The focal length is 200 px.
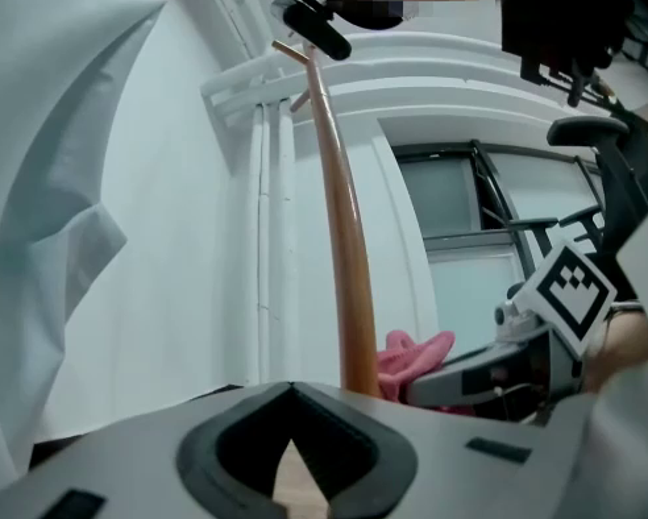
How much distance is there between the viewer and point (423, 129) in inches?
50.76

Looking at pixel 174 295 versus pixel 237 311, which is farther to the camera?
pixel 237 311

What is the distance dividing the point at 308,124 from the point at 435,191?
97.4cm

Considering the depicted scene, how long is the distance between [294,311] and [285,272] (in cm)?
15.9

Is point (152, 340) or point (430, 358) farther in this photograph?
point (152, 340)

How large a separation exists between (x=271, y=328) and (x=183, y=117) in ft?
3.838

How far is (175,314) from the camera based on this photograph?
24.65 inches

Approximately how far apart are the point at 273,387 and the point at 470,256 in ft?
4.414

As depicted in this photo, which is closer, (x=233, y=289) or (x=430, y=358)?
(x=430, y=358)

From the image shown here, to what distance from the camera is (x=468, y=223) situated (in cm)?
122.9

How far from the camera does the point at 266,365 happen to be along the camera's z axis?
72.0cm

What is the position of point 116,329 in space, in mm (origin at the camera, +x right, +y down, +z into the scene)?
(-606, 190, 370)

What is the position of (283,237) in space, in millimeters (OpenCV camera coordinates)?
(-162, -91, 805)

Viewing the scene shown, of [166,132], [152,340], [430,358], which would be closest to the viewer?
[430,358]

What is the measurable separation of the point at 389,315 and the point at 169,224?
1.008m

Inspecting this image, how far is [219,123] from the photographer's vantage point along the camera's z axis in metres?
1.154

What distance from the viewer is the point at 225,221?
1.081 metres

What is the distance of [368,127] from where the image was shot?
3.925ft

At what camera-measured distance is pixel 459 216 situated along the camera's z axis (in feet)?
4.100

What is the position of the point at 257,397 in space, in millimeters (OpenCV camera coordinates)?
(-30, 66, 78)

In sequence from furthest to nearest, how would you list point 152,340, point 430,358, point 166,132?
point 166,132
point 152,340
point 430,358

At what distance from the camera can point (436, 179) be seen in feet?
4.417

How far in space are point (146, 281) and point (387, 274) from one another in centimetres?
97.1
